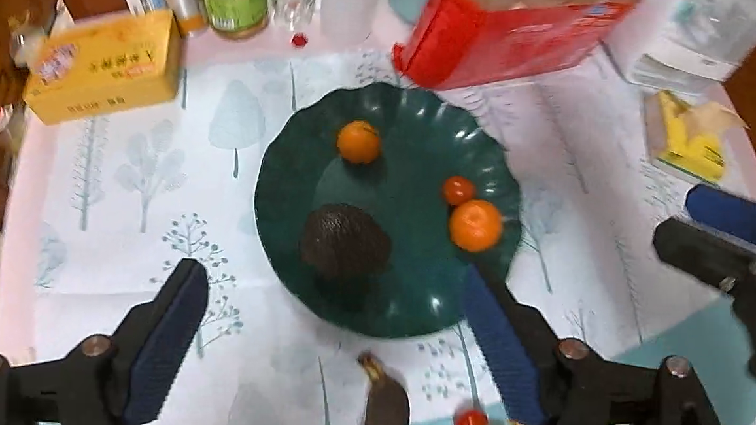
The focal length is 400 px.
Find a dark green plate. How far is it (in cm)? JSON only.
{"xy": [417, 307], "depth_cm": 30.6}
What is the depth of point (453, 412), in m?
0.277
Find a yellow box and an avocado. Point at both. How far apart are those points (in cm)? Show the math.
Yellow box: at (106, 67), depth: about 36.5 cm
Avocado: at (346, 240), depth: about 28.9 cm
Gap in the image plane: about 29.0 cm
Depth gap = 36.5 - 28.9 = 7.6 cm
Distance = sqrt(gap in the image plane^2 + depth gap^2) = sqrt(29.0^2 + 7.6^2) = 30.0 cm
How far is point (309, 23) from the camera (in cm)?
45.4
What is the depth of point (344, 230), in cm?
28.9
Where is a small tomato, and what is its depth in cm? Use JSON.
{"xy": [458, 191], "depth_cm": 34.0}
